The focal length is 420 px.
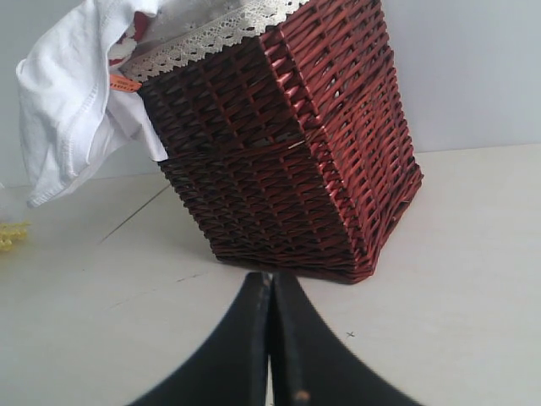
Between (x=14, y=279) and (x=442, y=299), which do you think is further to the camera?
(x=14, y=279)

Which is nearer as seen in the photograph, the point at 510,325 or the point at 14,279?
the point at 510,325

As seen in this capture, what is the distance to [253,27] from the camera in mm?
375

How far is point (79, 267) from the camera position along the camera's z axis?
0.86 metres

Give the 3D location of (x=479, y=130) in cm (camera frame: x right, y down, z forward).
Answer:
(31.3, -8.3, 62.5)

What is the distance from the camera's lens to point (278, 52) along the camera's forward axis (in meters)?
0.39

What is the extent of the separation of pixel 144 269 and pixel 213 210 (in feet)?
0.81

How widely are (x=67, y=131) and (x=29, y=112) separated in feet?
0.20

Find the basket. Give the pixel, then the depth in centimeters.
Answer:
[296, 152], 43.6 centimeters

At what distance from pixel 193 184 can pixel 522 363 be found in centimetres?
41.1

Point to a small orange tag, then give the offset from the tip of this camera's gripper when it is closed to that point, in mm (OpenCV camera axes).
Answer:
(125, 82), offset (-165, -151, 362)

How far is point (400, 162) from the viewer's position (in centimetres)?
57.6

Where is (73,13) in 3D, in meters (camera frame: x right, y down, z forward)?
(-0.207, -0.183, 0.446)

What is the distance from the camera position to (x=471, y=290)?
0.43 m

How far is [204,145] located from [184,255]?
28.4 centimetres

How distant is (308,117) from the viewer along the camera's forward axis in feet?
1.36

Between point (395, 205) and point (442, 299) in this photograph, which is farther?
point (395, 205)

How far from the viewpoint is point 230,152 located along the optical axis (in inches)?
19.16

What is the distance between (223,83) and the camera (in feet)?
1.41
